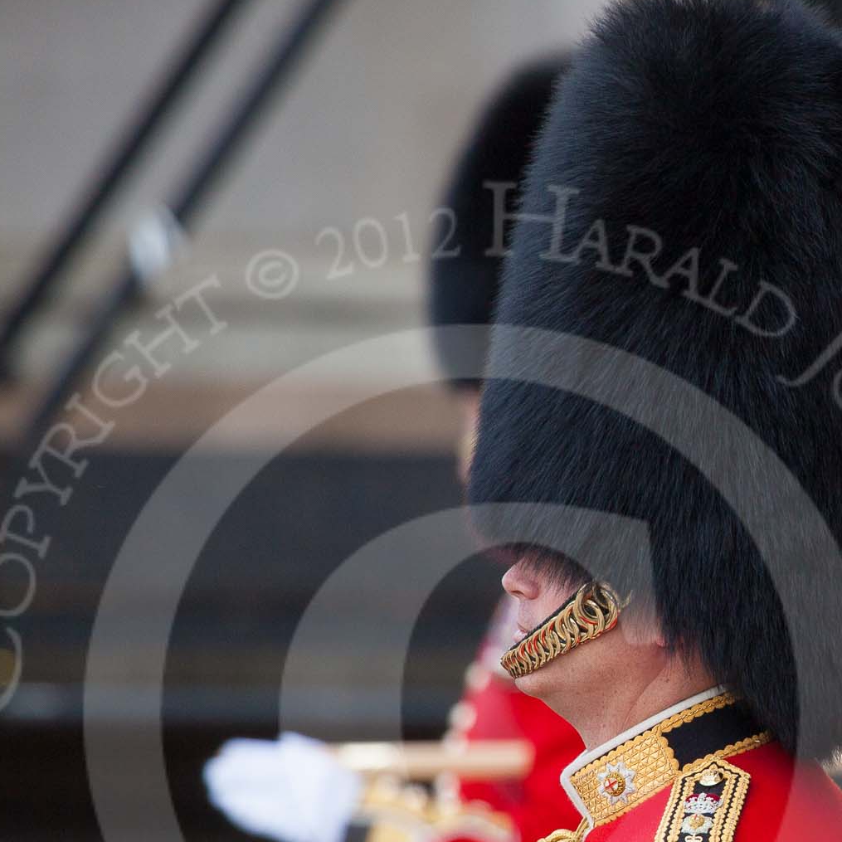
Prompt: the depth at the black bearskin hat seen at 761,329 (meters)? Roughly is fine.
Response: approx. 1.8 m

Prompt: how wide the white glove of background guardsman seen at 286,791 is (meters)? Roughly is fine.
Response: approx. 0.1 m

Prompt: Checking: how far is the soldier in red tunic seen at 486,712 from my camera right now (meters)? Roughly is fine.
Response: approx. 2.8 m

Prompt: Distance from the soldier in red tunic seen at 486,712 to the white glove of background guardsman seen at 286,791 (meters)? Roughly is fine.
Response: approx. 0.2 m

